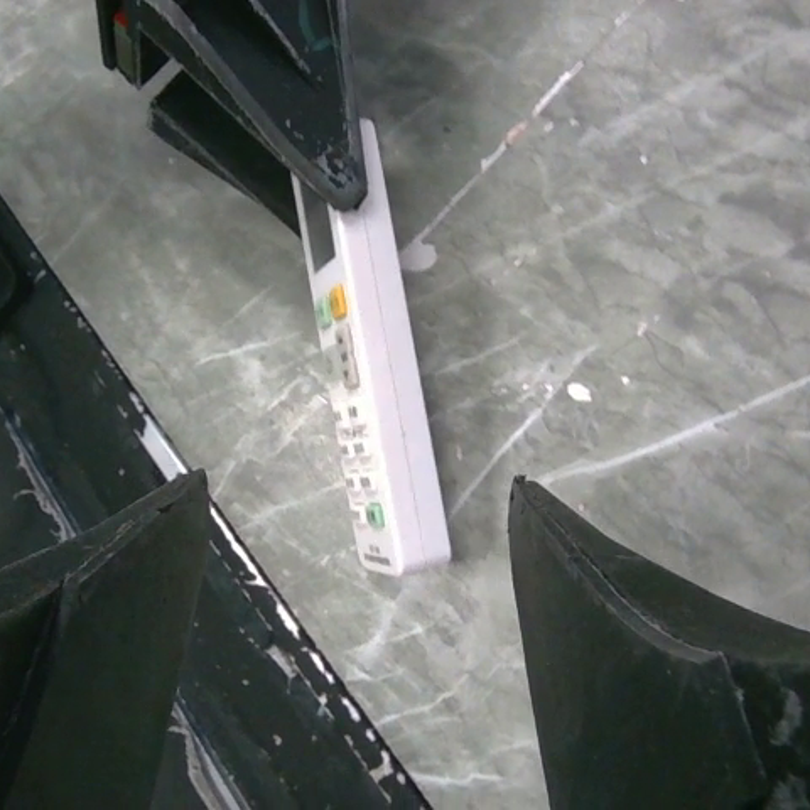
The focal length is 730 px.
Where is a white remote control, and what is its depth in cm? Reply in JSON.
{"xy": [348, 237], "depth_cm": 23.0}
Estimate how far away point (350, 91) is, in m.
0.224
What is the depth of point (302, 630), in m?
0.276
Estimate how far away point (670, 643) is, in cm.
6.7
